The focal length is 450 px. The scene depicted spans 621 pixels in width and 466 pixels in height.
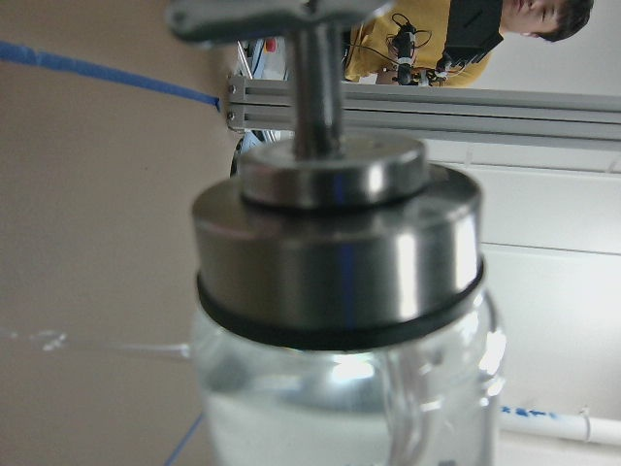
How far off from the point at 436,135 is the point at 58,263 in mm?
417

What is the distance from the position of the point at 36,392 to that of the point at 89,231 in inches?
4.52

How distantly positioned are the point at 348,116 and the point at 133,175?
0.891ft

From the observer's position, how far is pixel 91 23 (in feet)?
1.041

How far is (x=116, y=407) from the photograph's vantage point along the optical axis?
1.287 feet

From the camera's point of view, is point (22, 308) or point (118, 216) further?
point (118, 216)

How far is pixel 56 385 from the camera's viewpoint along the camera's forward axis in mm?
314

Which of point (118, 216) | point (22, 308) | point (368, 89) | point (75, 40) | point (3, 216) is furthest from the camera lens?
point (368, 89)

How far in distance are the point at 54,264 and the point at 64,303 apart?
3.1cm

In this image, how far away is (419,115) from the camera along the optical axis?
0.533 meters

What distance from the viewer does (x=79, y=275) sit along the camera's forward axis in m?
0.328

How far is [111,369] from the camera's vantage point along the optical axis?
0.377 m

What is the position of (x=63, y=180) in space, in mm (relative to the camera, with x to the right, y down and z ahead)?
(-168, -35, 304)

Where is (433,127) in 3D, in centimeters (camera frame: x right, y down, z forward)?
(14.5, -12.4, 53.5)

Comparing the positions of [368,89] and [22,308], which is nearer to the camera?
[22,308]

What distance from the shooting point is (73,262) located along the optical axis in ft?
1.054

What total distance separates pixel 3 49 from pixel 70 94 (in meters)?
0.057

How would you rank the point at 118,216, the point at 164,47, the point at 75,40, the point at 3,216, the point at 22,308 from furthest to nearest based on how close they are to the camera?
the point at 164,47
the point at 118,216
the point at 75,40
the point at 22,308
the point at 3,216

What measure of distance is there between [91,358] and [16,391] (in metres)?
0.074

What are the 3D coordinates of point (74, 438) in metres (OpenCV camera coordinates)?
(-0.179, 0.156, 0.338)

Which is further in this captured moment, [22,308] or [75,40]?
[75,40]

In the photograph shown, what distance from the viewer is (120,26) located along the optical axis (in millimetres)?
350

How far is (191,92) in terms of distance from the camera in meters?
0.478
